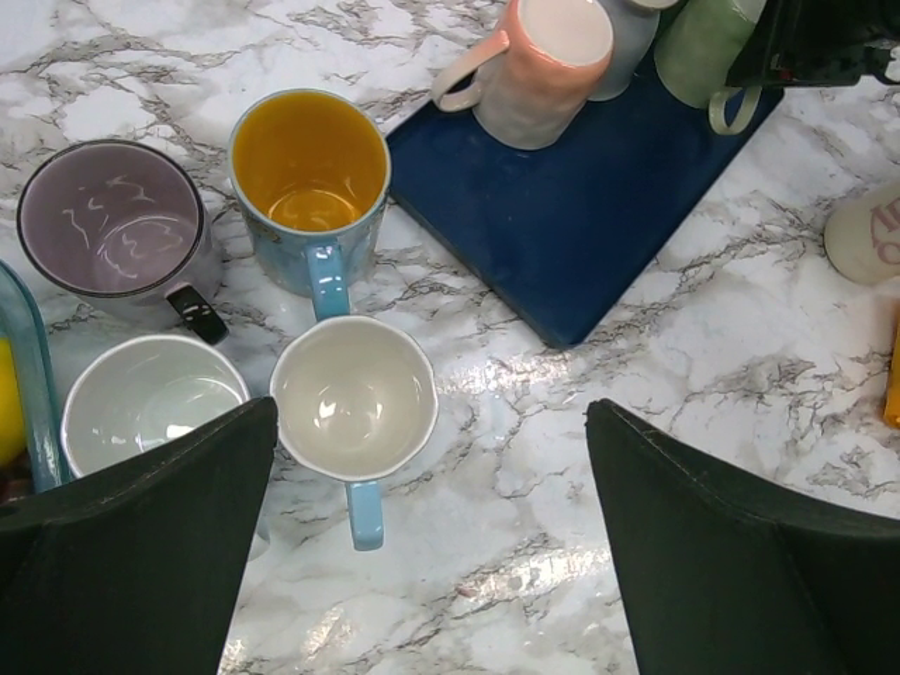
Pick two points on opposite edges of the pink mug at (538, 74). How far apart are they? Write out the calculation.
Real size ~ 8.4 cm
Endpoints: (494, 32), (577, 112)
Apparent size = sqrt((577 - 494)**2 + (112 - 32)**2) = 115 px
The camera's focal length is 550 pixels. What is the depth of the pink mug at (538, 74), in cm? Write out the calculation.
Depth = focal length * real size / apparent size = 550 * 8.4 / 115 = 40.2 cm
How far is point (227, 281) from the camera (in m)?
0.380
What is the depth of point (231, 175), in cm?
27.7
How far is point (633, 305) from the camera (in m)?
0.448
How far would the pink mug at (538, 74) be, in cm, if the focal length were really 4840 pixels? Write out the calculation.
Depth = focal length * real size / apparent size = 4840 * 8.4 / 115 = 353.5 cm
